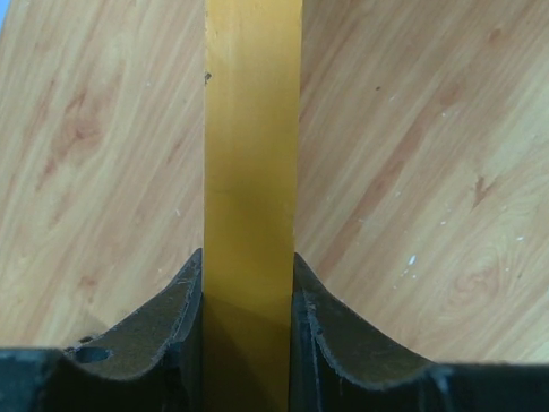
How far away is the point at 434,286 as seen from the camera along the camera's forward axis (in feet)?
1.29

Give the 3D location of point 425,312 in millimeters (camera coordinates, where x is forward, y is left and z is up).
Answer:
(398, -120, -86)

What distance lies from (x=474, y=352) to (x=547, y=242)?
0.10 meters

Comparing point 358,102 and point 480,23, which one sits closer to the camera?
point 480,23

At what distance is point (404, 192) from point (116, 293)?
1.033 feet

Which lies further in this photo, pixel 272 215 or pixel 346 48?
pixel 346 48

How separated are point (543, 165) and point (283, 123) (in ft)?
1.04

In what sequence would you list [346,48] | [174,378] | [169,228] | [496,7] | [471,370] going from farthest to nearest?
[169,228] → [346,48] → [496,7] → [174,378] → [471,370]

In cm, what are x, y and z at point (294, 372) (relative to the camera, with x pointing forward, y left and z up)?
(10.6, -0.4, -3.6)

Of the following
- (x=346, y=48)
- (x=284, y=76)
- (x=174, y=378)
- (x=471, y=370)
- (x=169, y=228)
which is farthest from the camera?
(x=169, y=228)

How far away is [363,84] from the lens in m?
0.39

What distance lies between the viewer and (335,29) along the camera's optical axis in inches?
15.45

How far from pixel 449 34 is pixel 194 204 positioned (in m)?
0.26

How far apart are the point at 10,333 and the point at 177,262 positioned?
268mm

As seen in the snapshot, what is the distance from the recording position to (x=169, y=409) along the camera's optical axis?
0.07 m

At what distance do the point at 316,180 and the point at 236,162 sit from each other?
12.54 inches

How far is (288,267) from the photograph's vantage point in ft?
0.34

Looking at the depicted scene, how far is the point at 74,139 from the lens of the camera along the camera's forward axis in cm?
50.6

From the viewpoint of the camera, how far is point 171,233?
0.48m

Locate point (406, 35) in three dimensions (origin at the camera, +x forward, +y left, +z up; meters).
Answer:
(0.374, -0.100, 0.129)

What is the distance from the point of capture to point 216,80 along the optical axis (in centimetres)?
9.9

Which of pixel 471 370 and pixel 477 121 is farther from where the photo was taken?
pixel 477 121

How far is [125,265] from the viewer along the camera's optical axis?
50.4 centimetres
